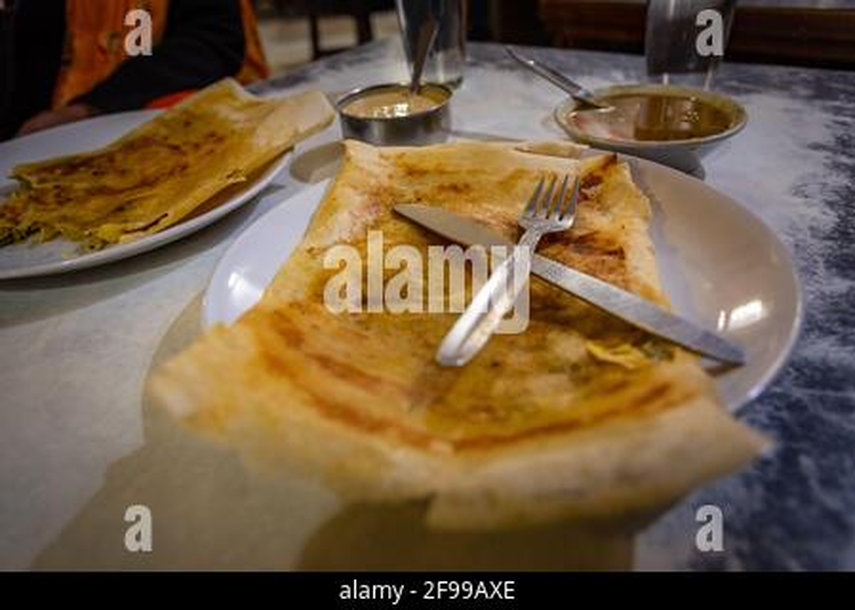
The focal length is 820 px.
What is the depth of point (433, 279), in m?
0.412
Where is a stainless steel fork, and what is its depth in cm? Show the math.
Location: (511, 271)
Endpoints: (450, 365), (568, 176)
Span in the image = sqrt((568 - 450)**2 + (365 - 176)**2) = 223 px
Real span ~ 10.3 cm
Distance = focal length * real span / span in the image = 820 * 10.3 / 223 = 37.9 cm
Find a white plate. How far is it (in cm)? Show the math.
Location: (688, 262)
Endpoints: (231, 250), (796, 279)
Span in the image = sqrt((796 - 231)**2 + (279 - 250)**2) = 566 px
Real span ~ 27.4 cm
Distance = focal length * real span / span in the image = 820 * 27.4 / 566 = 39.7 cm
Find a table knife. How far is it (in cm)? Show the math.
Location: (581, 284)
Endpoints: (402, 204), (741, 361)
Span in the image = sqrt((741 - 402)**2 + (361 - 204)**2) = 374 px
Real span ~ 16.4 cm
Distance = focal length * real span / span in the image = 820 * 16.4 / 374 = 36.0 cm
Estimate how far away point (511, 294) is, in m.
0.379
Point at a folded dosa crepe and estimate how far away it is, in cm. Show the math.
Location: (484, 410)
Endpoints: (176, 359), (758, 439)
Span in the image = sqrt((758 - 176)**2 + (439 - 359)**2) = 587 px
Real span ~ 23.1 cm
Distance = focal length * real span / span in the image = 820 * 23.1 / 587 = 32.3 cm
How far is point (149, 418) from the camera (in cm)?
38.6
